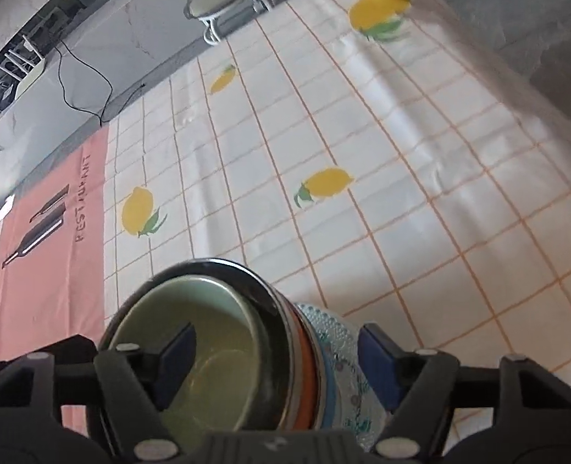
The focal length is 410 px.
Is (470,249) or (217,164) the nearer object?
(470,249)

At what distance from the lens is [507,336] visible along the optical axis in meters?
0.210

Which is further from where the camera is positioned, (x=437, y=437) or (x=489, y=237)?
(x=489, y=237)

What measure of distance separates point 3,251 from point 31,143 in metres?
1.223

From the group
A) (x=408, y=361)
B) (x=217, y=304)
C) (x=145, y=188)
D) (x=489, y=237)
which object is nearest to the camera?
(x=408, y=361)

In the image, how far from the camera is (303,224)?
315mm

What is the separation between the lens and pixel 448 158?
27.8 centimetres

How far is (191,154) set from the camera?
41.9 centimetres

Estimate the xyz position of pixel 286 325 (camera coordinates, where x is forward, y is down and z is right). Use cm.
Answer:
(16.0, 3.7, 0.0)

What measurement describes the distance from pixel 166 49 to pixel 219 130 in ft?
3.930

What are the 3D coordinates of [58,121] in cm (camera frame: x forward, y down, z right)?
(148.1, -46.0, -93.7)

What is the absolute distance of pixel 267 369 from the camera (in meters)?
0.151

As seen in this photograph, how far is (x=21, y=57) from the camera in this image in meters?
1.364

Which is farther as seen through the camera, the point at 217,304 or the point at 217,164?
the point at 217,164

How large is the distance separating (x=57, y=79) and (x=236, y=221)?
56.00 inches

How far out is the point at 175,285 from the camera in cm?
19.7

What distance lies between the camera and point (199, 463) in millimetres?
52

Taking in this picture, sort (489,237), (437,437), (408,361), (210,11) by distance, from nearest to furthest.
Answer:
1. (437,437)
2. (408,361)
3. (489,237)
4. (210,11)

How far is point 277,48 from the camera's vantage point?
44.4 centimetres

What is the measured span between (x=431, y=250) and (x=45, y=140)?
1741 millimetres

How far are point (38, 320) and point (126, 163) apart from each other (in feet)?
0.726

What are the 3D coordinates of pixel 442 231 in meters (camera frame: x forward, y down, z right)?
(0.260, 0.000, 0.104)

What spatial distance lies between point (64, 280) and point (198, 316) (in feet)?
1.032
